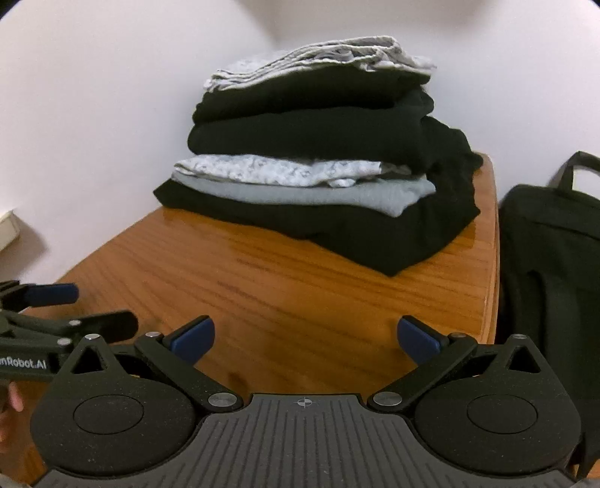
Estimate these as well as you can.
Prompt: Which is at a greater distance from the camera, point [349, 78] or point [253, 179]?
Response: I think point [253, 179].

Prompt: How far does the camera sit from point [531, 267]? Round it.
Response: It's 31 cm away.

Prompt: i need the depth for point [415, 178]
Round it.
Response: 23 cm, roughly.

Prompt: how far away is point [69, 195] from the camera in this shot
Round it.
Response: Approximately 25 cm.

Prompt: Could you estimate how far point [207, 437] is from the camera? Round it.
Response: 4 cm or so.

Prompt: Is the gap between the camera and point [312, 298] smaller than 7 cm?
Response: nope

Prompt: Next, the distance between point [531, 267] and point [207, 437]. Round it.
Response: Around 44 cm, point to point.

